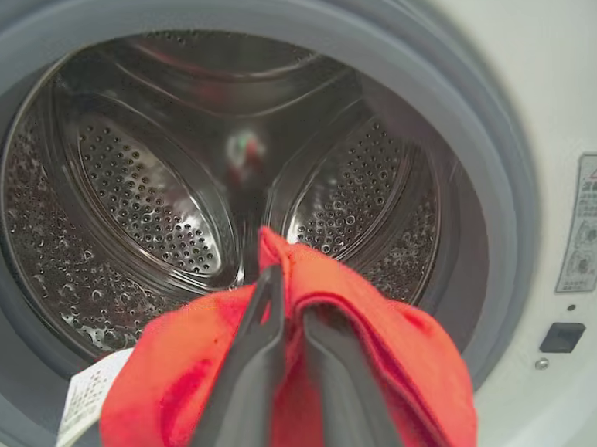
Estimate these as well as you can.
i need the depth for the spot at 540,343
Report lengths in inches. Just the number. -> 9.3
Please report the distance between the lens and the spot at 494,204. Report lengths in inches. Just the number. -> 7.4
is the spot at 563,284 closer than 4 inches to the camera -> no
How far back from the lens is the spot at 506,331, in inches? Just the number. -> 9.1
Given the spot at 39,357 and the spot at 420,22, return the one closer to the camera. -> spot at 420,22
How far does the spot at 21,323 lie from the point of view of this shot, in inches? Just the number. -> 10.0
